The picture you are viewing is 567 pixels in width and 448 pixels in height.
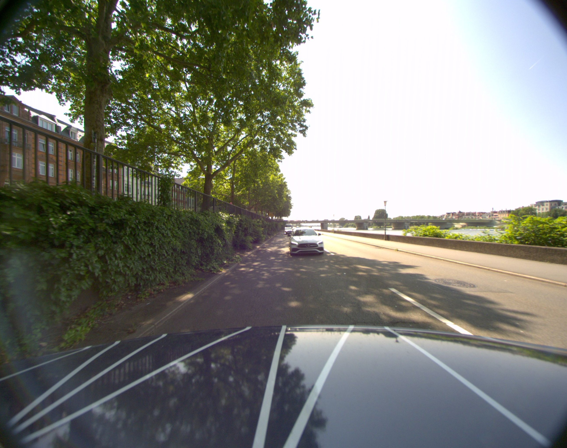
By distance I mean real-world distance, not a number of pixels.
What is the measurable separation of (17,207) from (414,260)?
1186 cm

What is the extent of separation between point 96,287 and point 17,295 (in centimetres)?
116

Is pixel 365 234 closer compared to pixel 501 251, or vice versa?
pixel 501 251

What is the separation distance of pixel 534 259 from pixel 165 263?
1349 cm

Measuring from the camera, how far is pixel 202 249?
6.88 m

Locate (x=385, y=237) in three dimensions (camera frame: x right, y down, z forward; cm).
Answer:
(1006, 107, 1978)

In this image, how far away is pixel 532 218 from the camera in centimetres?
924

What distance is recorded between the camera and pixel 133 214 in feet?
12.8

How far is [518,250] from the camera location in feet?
27.9

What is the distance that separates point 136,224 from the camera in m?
3.79

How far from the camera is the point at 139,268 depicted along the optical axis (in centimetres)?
424

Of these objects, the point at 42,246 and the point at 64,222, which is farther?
the point at 64,222

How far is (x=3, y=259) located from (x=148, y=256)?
249cm

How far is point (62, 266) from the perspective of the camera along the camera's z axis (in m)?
2.52

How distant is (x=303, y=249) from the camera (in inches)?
431

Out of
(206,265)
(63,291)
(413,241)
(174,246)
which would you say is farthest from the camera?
(413,241)

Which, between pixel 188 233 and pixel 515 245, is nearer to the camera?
pixel 188 233

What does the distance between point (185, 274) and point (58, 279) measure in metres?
3.26

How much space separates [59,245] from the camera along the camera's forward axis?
2585 millimetres

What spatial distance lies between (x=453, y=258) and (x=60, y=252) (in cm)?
1319

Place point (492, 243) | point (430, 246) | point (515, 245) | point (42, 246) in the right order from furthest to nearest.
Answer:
point (430, 246) → point (492, 243) → point (515, 245) → point (42, 246)

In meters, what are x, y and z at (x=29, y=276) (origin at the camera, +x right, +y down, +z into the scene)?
(-2.78, 0.55, 2.17)

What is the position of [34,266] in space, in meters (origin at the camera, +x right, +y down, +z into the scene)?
(-2.81, 0.45, 2.24)
